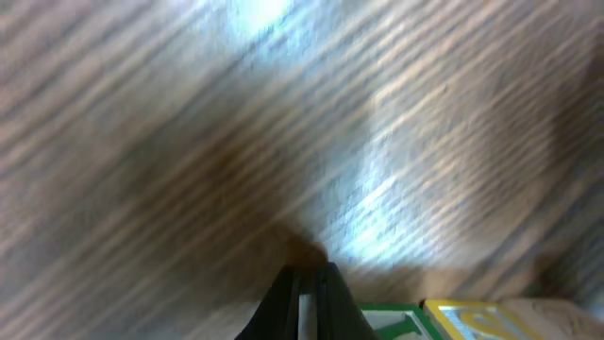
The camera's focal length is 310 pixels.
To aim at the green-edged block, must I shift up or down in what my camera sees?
down

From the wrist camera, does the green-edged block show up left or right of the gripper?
right

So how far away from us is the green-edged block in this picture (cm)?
9

